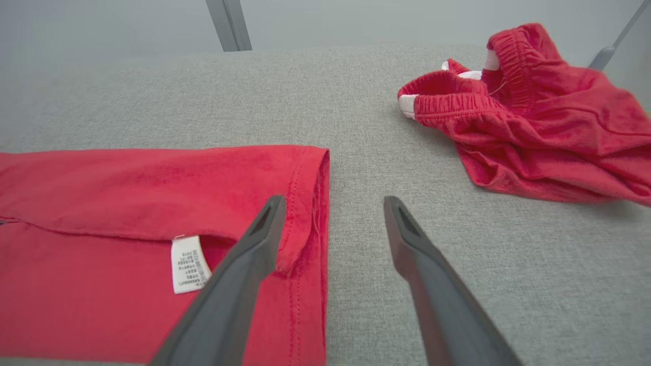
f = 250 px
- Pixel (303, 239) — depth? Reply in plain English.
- Pixel (303, 239) has a depth from the camera of 145 mm.
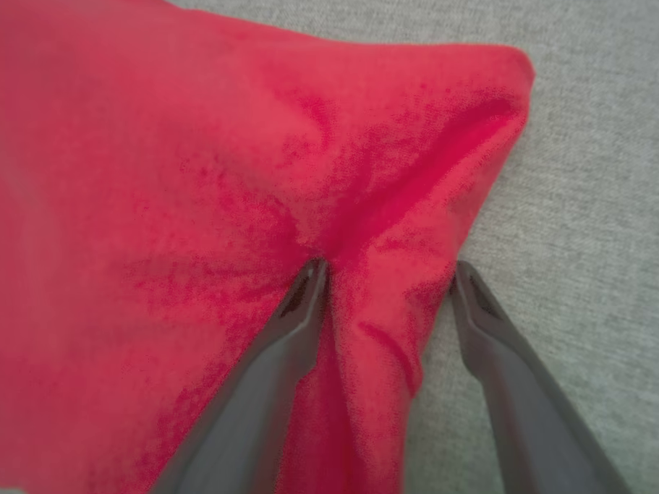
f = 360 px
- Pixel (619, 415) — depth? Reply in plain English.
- Pixel (619, 415) has a depth from the camera of 81 mm.
